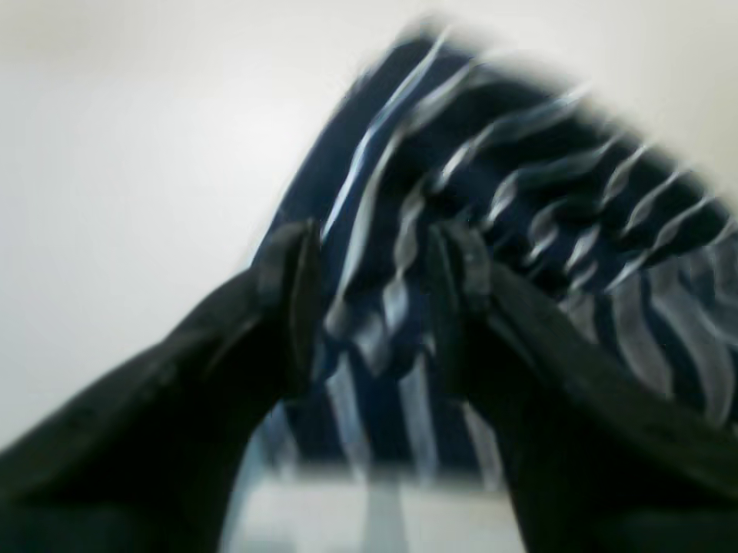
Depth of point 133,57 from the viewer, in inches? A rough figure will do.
7 in.

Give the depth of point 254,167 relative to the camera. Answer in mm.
187 mm.

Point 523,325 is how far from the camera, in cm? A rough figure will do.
7 cm.

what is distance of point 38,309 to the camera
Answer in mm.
165 mm.

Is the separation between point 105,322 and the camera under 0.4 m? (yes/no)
Yes.

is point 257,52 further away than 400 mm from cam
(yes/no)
No.

